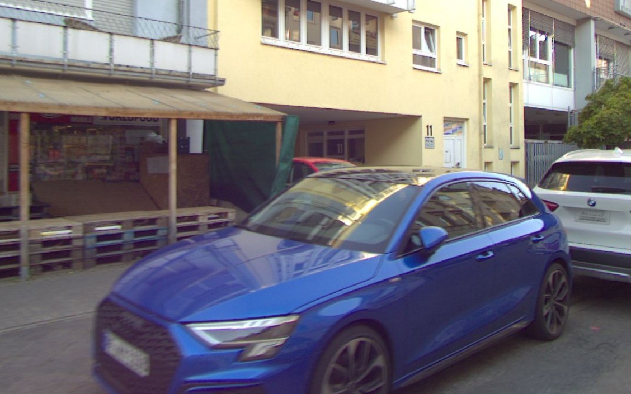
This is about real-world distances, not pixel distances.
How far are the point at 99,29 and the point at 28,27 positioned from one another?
6.68ft

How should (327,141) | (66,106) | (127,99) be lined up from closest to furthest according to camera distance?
(66,106), (127,99), (327,141)

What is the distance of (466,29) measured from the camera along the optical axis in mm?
18272

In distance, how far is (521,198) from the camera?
4.83 meters

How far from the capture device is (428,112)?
55.6 ft

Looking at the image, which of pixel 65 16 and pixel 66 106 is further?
pixel 65 16

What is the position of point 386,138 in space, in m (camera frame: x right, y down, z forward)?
(2.26, -1.82, 17.85)

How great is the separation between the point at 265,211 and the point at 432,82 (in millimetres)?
13596

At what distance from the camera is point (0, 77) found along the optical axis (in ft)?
26.0

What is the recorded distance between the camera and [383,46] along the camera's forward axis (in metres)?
15.5

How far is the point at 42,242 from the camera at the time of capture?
22.1ft

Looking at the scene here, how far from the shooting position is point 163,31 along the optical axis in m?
10.7

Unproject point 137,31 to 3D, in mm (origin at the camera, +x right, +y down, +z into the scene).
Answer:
(-3390, -3041, 10195)

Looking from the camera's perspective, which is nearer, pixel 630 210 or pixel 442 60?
pixel 630 210

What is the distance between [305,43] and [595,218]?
30.0 feet

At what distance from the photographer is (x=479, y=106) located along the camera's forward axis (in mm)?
18893

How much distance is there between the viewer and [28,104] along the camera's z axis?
21.0 ft

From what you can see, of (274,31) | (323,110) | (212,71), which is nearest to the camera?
(212,71)

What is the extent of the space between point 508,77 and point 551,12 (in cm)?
641

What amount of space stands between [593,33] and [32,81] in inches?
994

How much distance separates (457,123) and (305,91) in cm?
703

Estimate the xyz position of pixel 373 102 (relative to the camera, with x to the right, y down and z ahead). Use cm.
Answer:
(160, -250, 1518)
